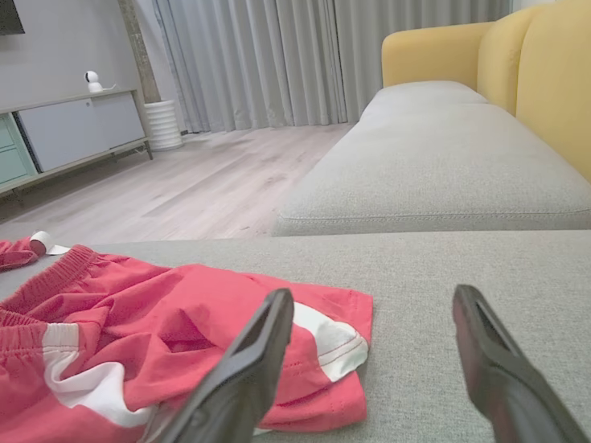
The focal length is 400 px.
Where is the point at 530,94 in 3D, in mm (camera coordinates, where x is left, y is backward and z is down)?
(-733, -1186, -406)

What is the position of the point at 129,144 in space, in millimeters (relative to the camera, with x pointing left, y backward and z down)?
(1111, -3004, -511)

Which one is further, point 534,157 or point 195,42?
point 195,42

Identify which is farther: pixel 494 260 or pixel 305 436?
pixel 494 260

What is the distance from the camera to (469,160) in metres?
0.69

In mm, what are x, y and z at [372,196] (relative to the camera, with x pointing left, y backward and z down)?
(-125, -640, -41)

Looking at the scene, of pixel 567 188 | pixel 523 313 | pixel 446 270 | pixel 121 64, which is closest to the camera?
pixel 523 313

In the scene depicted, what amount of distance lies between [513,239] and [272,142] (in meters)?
2.94

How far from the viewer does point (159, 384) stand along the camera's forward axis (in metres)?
0.21

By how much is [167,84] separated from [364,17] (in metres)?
1.86

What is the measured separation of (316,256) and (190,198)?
178.1 cm

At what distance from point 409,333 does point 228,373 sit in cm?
20.3

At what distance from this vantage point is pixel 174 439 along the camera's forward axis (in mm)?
64

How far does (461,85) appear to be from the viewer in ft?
6.78

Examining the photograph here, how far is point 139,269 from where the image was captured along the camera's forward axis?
341 mm

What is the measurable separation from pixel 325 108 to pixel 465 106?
8.314 ft

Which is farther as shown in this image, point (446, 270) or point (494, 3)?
point (494, 3)

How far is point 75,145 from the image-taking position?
258.4 cm

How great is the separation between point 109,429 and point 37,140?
253.8cm

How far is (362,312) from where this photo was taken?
28.0cm

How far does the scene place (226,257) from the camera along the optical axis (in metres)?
0.44

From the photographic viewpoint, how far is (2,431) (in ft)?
0.69

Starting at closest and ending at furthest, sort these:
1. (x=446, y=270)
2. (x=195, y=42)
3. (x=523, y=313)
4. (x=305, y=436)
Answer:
(x=305, y=436) → (x=523, y=313) → (x=446, y=270) → (x=195, y=42)
